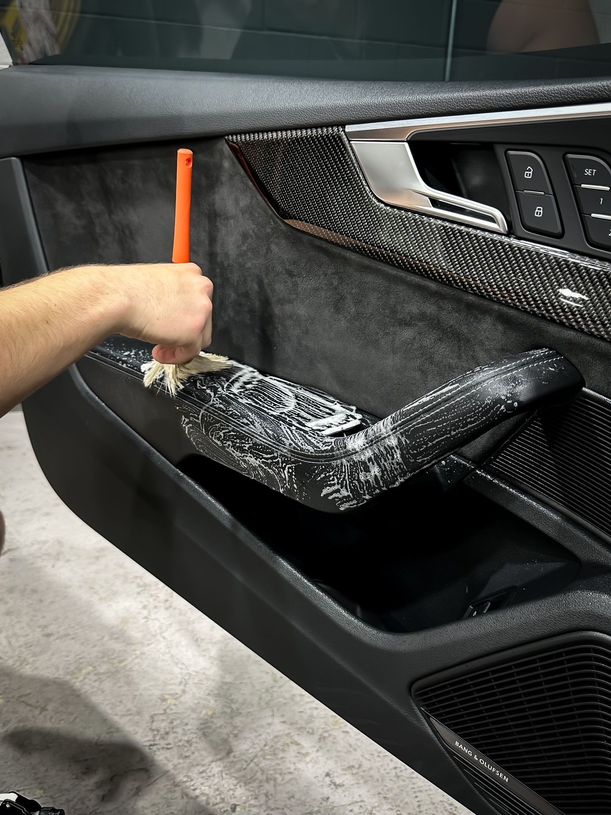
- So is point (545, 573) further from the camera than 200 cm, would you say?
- no
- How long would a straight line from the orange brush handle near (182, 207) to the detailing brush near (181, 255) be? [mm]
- 41 mm
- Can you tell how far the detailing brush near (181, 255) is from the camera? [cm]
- 90.8 cm
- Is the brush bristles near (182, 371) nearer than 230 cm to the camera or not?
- yes
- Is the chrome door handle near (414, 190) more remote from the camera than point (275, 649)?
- no
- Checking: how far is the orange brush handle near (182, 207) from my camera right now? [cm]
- 89.6 cm
